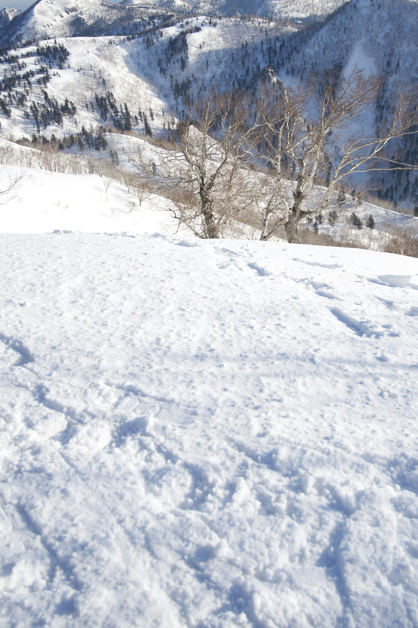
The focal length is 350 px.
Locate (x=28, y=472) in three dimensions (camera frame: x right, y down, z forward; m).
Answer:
(-1.35, 1.17, 2.82)

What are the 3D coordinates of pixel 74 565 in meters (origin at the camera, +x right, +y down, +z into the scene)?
(-0.80, 1.49, 2.28)

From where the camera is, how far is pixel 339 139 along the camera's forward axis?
12454 mm

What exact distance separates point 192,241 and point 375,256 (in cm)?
425

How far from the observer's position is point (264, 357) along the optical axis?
3880mm

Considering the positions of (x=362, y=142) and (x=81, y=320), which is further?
(x=362, y=142)

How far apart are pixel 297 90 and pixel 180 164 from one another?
6848 millimetres

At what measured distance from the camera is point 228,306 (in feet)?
15.7

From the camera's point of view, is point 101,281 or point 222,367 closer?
point 222,367

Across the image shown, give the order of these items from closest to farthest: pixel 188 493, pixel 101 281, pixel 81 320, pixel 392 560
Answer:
1. pixel 392 560
2. pixel 188 493
3. pixel 81 320
4. pixel 101 281

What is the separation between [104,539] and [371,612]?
159 centimetres

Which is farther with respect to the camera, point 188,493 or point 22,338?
point 22,338

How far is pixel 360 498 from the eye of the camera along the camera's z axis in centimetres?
253

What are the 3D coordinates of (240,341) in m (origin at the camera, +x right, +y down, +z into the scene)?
(0.37, 0.30, 4.11)

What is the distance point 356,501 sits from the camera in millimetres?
2523

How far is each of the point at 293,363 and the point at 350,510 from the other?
1.53 m

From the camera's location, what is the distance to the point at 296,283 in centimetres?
560

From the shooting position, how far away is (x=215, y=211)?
15105 millimetres

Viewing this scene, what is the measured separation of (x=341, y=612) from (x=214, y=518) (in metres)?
0.84

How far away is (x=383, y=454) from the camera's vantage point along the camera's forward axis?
280 centimetres

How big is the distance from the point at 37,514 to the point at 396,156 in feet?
48.2

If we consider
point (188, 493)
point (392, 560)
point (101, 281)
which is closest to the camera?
point (392, 560)

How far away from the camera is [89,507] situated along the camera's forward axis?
2569mm
